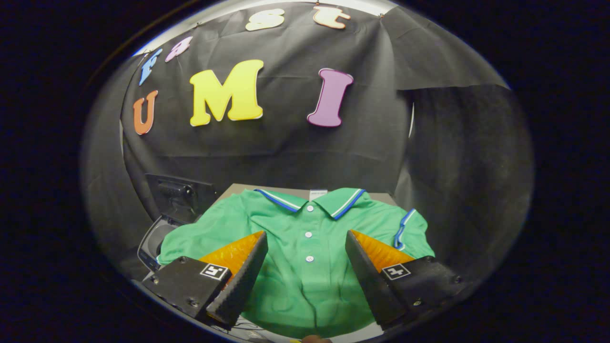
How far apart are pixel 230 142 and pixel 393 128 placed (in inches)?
27.71

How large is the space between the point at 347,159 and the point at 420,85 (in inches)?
19.12

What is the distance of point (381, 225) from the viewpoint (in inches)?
7.39

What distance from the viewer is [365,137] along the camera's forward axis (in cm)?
58.8

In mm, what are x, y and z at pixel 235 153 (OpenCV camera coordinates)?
(-334, -104, 628)

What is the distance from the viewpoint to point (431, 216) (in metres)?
0.408

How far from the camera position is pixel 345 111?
0.554 m

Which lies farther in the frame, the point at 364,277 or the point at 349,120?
the point at 349,120

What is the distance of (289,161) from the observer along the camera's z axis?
658 mm

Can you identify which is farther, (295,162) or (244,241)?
(295,162)

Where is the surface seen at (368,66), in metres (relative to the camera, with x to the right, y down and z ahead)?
(0.253, -0.524, 0.456)

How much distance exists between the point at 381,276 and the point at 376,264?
16mm

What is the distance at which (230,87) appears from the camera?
1.585 ft

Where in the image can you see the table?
(238, 189)

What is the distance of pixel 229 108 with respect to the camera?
529mm

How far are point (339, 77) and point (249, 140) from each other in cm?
48.4

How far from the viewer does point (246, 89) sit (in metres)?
0.497

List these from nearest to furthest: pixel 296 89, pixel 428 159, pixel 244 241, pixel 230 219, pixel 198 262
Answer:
pixel 198 262
pixel 244 241
pixel 230 219
pixel 428 159
pixel 296 89
